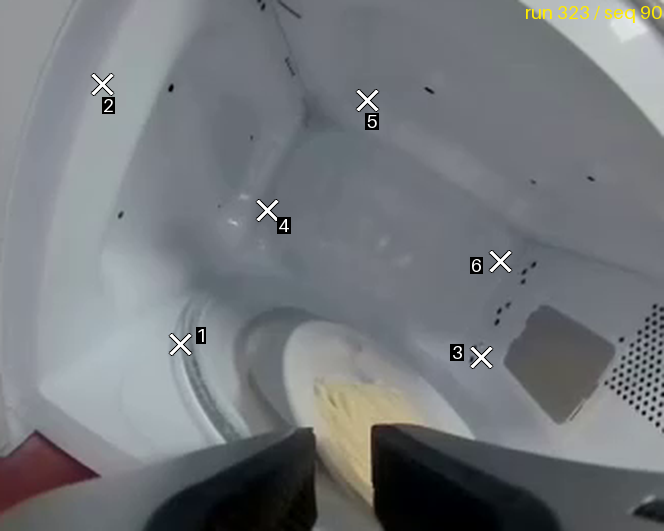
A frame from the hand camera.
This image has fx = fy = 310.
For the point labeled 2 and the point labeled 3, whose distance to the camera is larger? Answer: point labeled 3
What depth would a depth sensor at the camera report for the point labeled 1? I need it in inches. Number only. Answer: 6
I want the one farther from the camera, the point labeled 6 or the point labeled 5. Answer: point labeled 6
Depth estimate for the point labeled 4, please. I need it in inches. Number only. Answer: 12
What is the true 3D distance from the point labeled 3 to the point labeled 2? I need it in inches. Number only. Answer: 14
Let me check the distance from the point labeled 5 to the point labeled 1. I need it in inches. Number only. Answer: 8
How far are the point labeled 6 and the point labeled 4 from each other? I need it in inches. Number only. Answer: 10
